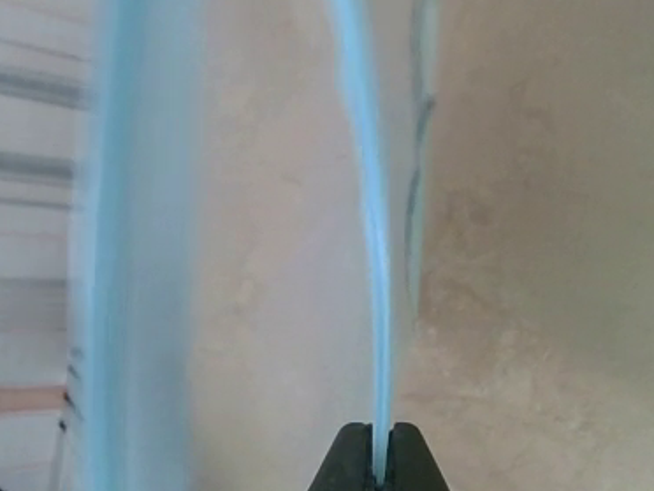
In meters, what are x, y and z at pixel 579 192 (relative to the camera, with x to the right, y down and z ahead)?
(0.099, -0.021, 0.266)

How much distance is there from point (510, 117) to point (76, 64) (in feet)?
1.550

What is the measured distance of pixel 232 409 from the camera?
458 millimetres

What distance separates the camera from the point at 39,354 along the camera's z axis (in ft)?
2.270

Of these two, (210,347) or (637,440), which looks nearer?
(637,440)

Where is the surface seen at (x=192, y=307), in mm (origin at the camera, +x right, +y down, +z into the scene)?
(-95, 44, 503)

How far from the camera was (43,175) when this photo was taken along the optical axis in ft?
2.122

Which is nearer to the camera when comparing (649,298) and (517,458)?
(649,298)

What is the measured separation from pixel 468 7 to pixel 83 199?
470 mm

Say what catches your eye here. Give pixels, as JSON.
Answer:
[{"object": "zipper", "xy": [373, 266]}]

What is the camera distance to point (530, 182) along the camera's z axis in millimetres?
285

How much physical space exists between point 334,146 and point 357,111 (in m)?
0.025

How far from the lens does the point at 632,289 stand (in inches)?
9.72

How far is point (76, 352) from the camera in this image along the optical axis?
0.713 meters

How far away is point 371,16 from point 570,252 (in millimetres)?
179

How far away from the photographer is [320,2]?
42.7 cm

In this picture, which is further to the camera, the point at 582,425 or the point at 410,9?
the point at 410,9

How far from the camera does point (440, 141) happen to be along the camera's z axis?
327 mm
